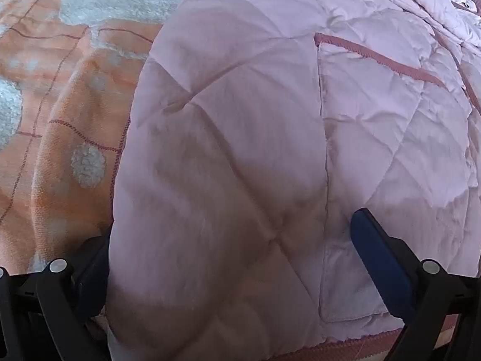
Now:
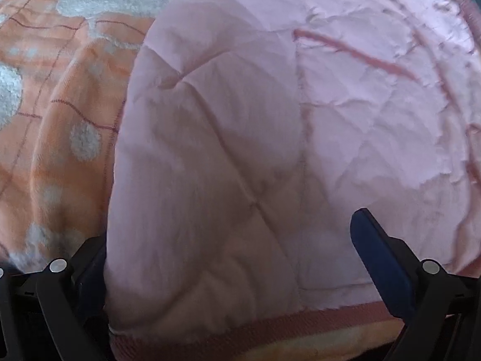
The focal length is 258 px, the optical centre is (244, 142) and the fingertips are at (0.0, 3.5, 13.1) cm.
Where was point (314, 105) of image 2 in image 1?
[339, 121]
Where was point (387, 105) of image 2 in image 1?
[415, 116]
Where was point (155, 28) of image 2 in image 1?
[161, 38]
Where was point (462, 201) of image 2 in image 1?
out of view
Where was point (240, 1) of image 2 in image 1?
[255, 3]
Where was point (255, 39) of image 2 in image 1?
[272, 47]
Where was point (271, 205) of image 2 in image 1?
[291, 238]
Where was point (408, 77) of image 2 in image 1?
[434, 83]
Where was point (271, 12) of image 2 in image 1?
[289, 16]
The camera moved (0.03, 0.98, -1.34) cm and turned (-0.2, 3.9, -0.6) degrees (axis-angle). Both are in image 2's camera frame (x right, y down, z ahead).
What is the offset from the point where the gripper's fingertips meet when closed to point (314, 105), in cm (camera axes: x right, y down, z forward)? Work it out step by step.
Match in image 1: (339, 121)
Lens distortion: small
With the camera's turn undone = (339, 121) rotated by (0.2, -3.9, 0.6) degrees = (320, 121)
Parallax in y = 121 - 105 = 16 px
Pixels from centre = 121 - 142 = -21 px
Depth = (focal length * move down - pixels from centre * move ahead) / parallax = (258 * 0.98 - (-21) * (-1.34)) / 16 = (252.84 - 28.14) / 16 = 224.7 / 16 = 14.0 cm
Right of the camera = (x - centre x) * depth / focal length = (314 - 244) * 14.0 / 258 = 3.8 cm
Down from the camera = (y - centre y) * depth / focal length = (105 - 142) * 14.0 / 258 = -2.0 cm
Offset = (right, down, depth) - fingertips = (3.8, -2.0, 14.0) - (0.0, 3.5, 13.1) = (3.8, -5.5, 0.9) cm
If I closed now, would that point be between the fingertips? no
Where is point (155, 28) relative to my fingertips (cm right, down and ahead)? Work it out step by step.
Match in image 1: (161, 38)
Lens distortion: too large to triangulate
Estimated depth: about 13.7 cm
Right of the camera: about -5.3 cm
Down from the camera: about -6.8 cm
Offset = (right, down, depth) - fingertips = (-5.3, -6.8, 13.7) - (0.0, 3.5, 13.1) = (-5.3, -10.3, 0.6) cm
If I closed now, would that point be between the fingertips? no
